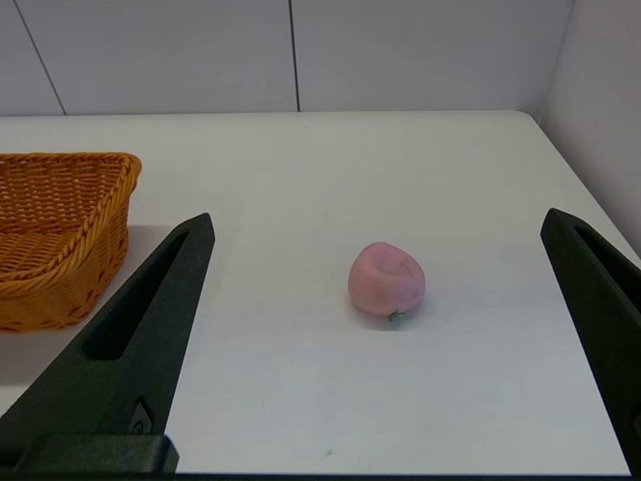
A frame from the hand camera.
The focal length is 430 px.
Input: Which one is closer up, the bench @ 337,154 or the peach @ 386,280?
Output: the peach
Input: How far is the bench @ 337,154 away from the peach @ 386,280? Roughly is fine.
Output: 0.30 m
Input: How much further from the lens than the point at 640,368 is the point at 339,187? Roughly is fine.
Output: 0.43 m
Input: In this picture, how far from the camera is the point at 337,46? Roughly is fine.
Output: 0.64 m
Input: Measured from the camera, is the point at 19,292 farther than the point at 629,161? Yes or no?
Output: no
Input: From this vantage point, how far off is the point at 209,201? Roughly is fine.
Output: 0.50 m
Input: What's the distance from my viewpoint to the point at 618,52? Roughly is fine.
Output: 0.48 m
